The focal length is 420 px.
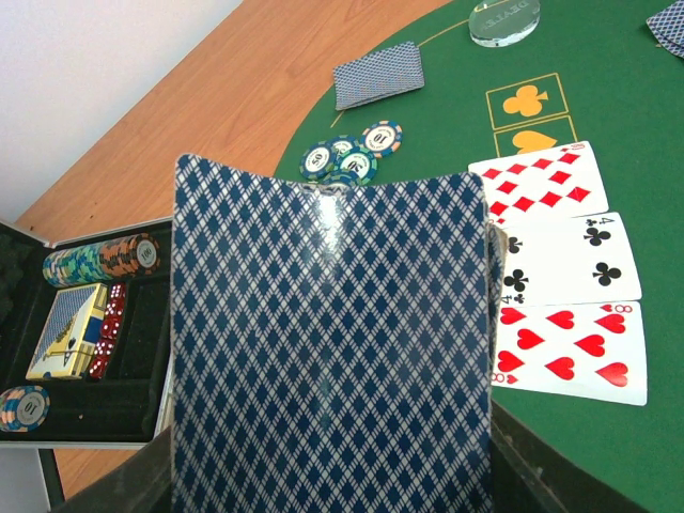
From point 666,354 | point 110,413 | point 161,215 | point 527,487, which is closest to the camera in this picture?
point 527,487

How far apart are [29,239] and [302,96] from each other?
1.085 feet

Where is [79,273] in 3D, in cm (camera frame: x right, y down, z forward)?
(-25.8, 1.5, 41.2)

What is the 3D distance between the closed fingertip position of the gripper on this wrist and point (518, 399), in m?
0.196

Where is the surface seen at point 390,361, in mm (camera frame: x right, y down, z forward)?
(9, 17, 69)

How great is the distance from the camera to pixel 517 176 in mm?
309

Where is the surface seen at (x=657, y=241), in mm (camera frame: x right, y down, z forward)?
(198, -11, 257)

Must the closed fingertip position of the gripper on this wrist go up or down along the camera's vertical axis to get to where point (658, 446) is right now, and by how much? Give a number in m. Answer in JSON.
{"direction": "down", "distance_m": 0.064}

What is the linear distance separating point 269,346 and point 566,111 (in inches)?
13.24

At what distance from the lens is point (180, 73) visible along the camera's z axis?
57.1cm

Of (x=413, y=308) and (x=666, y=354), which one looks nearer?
(x=413, y=308)

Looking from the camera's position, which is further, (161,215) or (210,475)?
(161,215)

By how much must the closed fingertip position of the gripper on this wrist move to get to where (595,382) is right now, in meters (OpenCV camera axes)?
(0.146, 0.036, 0.142)

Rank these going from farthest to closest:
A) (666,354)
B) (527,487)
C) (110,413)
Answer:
(110,413), (666,354), (527,487)

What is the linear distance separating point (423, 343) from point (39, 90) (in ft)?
2.072

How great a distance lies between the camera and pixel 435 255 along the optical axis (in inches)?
2.81

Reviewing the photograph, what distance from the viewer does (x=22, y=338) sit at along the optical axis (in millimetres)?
407

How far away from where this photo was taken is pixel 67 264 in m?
0.416

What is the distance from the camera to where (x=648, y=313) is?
0.243 metres

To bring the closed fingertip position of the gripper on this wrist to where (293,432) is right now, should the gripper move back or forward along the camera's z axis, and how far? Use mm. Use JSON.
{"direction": "back", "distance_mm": 28}

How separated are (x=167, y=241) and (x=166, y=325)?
10.4cm

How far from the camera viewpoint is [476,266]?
70 mm

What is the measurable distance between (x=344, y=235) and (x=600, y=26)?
387 millimetres

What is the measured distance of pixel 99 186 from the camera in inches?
20.90

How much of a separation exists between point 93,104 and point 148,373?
406 millimetres

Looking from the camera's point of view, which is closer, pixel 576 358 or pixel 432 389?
pixel 432 389

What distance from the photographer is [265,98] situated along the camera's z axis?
18.59 inches
